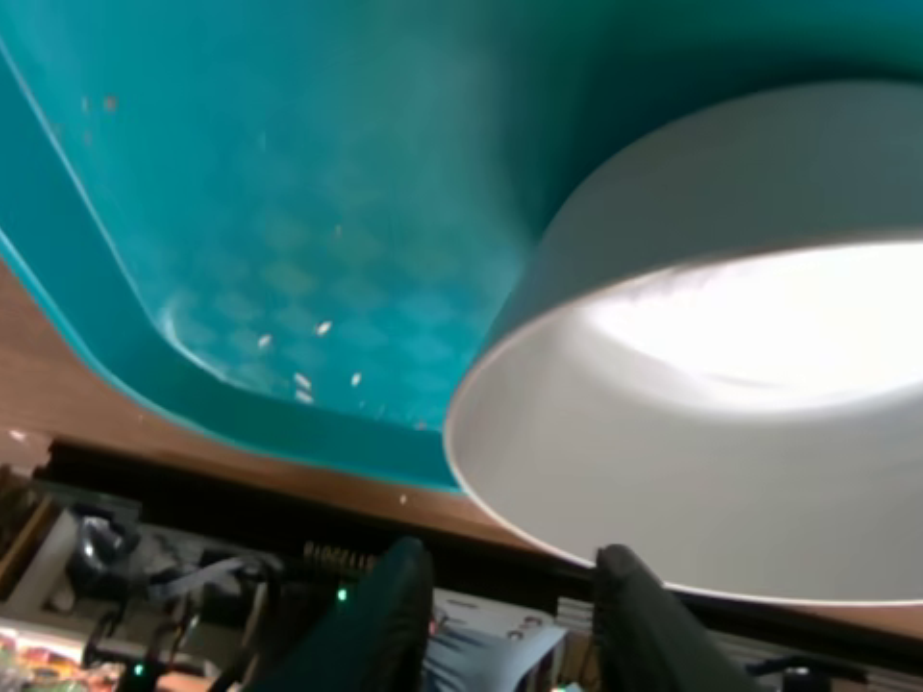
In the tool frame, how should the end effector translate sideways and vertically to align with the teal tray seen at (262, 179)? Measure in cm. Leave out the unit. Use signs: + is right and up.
(-5.2, 4.6)
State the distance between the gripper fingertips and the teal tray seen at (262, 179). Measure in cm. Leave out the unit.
9.3
